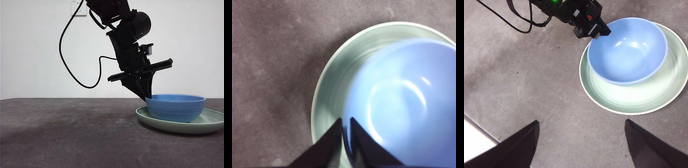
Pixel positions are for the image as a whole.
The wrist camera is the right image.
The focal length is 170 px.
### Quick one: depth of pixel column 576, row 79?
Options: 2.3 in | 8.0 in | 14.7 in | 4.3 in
14.7 in

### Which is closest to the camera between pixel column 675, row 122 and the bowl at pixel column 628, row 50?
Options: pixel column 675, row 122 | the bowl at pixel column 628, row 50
pixel column 675, row 122

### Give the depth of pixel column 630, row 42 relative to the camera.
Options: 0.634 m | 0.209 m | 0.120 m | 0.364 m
0.364 m

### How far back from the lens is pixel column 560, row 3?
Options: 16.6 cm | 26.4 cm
26.4 cm

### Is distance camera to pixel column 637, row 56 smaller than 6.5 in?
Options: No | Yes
No

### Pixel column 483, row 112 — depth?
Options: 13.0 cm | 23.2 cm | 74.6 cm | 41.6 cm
41.6 cm

